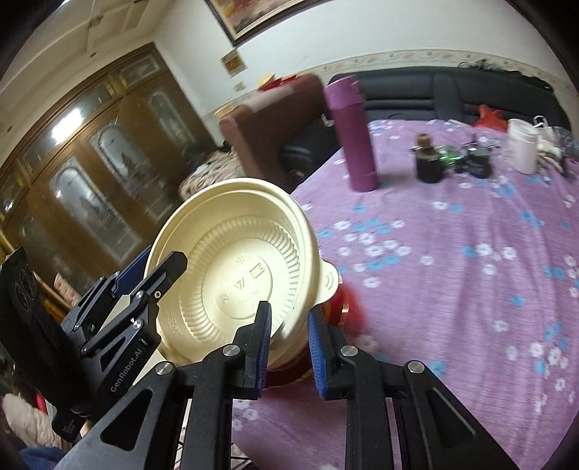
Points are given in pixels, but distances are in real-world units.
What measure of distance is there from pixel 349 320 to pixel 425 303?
103 millimetres

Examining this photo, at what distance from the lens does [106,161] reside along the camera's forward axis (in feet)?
6.440

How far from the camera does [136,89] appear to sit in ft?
6.217

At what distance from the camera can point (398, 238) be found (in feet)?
1.042

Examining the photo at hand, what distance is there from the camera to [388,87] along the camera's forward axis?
1.064m

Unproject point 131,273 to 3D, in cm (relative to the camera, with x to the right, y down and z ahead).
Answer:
(-13.4, 2.0, 15.9)

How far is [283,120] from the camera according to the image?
54.02 inches

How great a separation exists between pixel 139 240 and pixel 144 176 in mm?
883

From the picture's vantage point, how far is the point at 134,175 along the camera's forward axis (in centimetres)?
233.6

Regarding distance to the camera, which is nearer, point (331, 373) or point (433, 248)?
point (331, 373)

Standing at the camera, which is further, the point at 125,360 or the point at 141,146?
the point at 141,146

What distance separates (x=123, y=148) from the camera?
209.3cm

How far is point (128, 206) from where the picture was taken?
7.782 feet

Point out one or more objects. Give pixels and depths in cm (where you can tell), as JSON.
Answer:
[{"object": "purple flask", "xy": [353, 136], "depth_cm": 34.9}, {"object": "small dark jar", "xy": [429, 158], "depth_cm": 33.0}, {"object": "purple flowered tablecloth", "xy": [453, 270], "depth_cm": 24.0}, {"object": "white tub", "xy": [520, 145]}]

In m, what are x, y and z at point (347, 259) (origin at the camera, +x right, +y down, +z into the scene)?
(0.096, 0.015, 0.333)

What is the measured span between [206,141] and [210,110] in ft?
1.698

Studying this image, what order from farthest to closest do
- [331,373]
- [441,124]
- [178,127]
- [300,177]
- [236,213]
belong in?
[178,127] > [300,177] > [441,124] > [236,213] > [331,373]

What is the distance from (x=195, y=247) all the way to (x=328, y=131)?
1.509m
